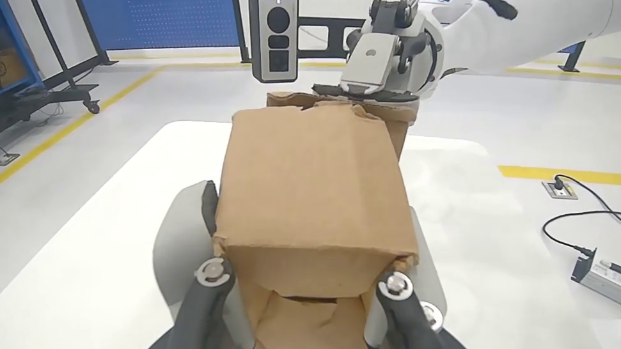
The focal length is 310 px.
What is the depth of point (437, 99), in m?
2.179
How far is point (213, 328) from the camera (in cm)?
8.0
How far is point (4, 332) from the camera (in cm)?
26.9
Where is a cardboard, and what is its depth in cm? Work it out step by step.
Location: (314, 217)
Endpoints: (216, 218), (415, 235)
Apparent size = √((415 - 216)² + (235 - 218)²) = 200 px
Actual size ≈ 6.6 cm
Depth = focal length × actual size / apparent size = 310 × 6.6 / 200 = 10.2 cm
